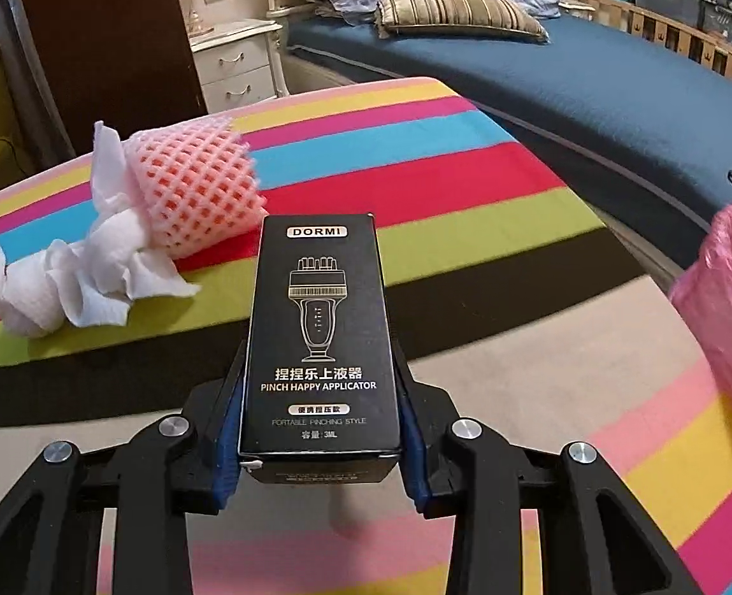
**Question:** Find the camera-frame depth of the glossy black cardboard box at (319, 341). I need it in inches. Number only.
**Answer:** 4.1

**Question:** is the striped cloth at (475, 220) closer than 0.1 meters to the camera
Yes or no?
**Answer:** no

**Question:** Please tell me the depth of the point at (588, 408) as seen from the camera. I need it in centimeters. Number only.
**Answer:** 14.4

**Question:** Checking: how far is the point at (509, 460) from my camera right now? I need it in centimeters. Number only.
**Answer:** 7.2

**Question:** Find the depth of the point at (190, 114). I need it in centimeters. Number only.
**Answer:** 62.8

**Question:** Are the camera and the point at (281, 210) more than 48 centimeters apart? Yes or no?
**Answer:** no

